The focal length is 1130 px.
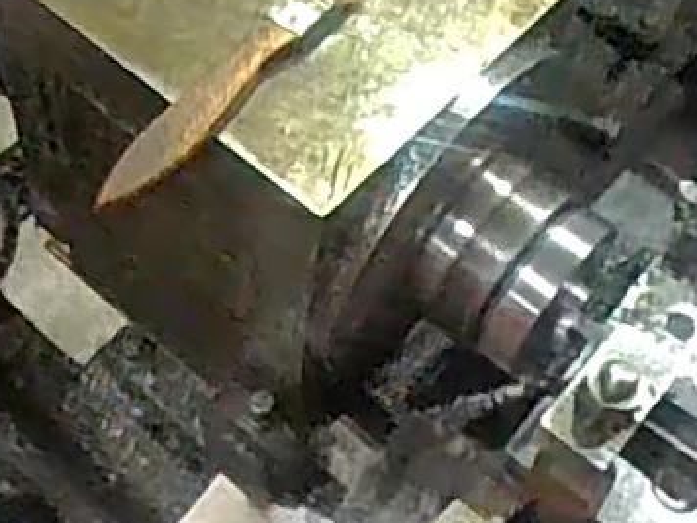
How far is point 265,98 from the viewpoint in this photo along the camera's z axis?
1.256ft

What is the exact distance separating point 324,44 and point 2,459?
388 millimetres

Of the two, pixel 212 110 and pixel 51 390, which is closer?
pixel 212 110

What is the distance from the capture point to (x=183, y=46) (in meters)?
0.392

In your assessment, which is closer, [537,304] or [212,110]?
[212,110]

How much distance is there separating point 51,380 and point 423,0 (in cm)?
35.6

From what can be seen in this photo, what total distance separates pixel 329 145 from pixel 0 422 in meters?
0.377

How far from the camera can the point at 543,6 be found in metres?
0.412

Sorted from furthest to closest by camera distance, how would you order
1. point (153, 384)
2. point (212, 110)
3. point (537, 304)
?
point (153, 384)
point (537, 304)
point (212, 110)

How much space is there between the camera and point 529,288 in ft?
1.347

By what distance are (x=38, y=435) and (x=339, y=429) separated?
0.232 metres

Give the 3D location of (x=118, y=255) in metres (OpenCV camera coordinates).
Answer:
(-0.120, -0.003, 0.584)

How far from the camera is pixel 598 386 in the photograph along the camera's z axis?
0.386 m

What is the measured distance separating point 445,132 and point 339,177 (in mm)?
43

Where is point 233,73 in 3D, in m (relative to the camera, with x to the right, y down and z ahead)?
(-0.038, -0.063, 0.373)

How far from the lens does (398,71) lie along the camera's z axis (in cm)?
39.1

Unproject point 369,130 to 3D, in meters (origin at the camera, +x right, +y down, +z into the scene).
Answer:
(0.007, -0.044, 0.377)

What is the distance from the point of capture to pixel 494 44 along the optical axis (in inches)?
15.80

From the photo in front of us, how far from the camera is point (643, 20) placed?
611 mm

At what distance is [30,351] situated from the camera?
0.657m

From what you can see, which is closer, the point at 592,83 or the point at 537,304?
the point at 537,304

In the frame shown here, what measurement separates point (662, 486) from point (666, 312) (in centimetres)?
7.3

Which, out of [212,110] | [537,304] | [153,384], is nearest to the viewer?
[212,110]
